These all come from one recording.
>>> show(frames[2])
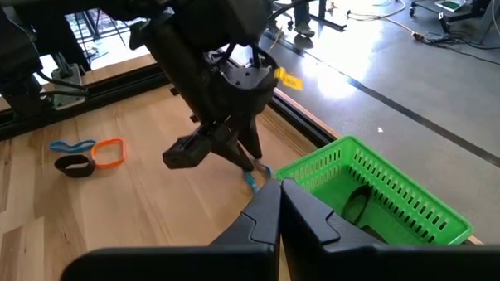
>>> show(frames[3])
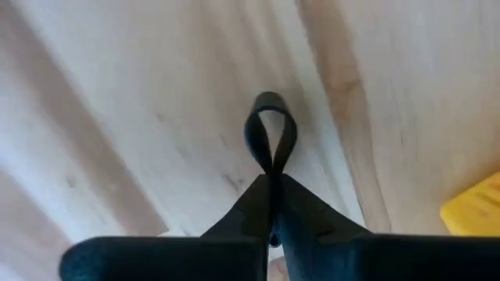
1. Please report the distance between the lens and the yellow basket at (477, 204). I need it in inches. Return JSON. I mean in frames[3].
{"answer_in": 4.5}
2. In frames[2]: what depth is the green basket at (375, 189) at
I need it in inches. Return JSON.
{"answer_in": 12.1}
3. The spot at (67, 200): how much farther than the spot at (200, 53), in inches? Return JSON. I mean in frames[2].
{"answer_in": 3.0}
